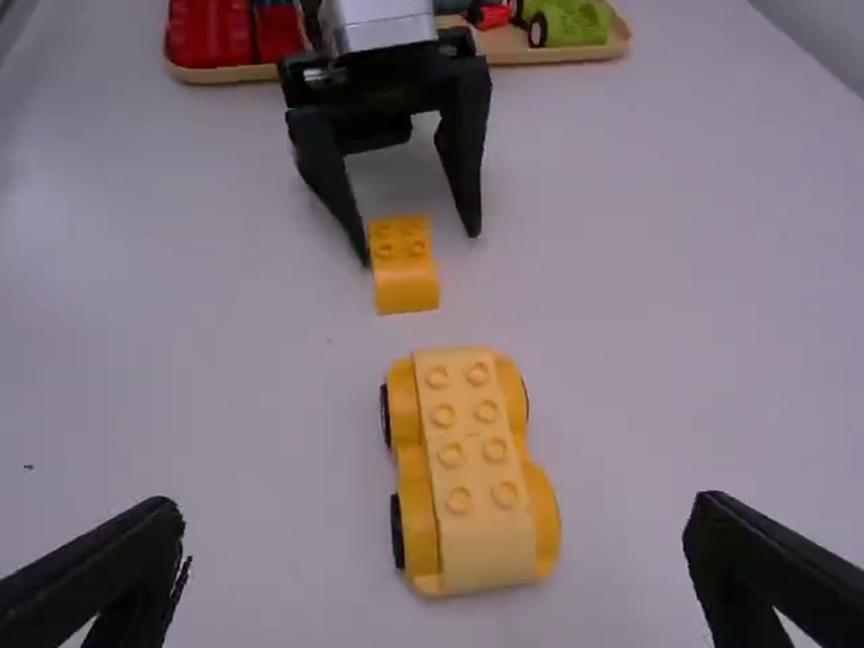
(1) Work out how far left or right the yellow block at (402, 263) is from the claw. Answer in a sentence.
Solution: The off-center distance of the yellow block at (402, 263) from the gripper centerline is 1.7 cm to the left.
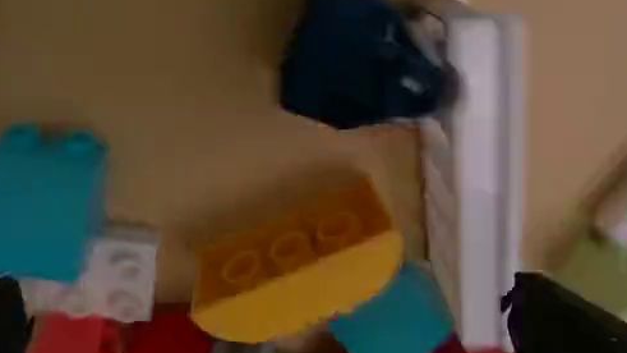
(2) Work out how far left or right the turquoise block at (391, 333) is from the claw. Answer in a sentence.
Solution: The off-center distance of the turquoise block at (391, 333) from the gripper centerline is 4.0 cm to the right.
